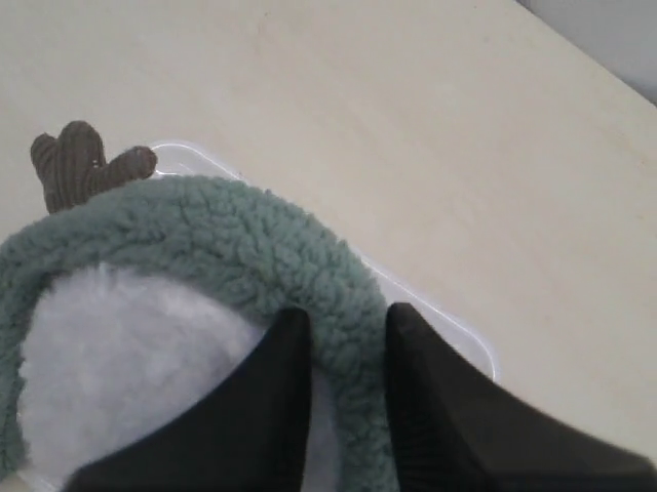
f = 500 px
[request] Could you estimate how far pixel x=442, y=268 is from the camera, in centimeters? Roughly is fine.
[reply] 32cm
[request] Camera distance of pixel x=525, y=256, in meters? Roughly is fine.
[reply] 0.33m
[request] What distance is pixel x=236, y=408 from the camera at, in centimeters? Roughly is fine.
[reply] 7cm
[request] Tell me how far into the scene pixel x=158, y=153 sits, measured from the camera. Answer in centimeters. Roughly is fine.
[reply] 32cm
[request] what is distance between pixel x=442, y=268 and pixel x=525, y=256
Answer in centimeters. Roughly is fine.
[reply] 5cm
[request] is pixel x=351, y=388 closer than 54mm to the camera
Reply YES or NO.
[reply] NO
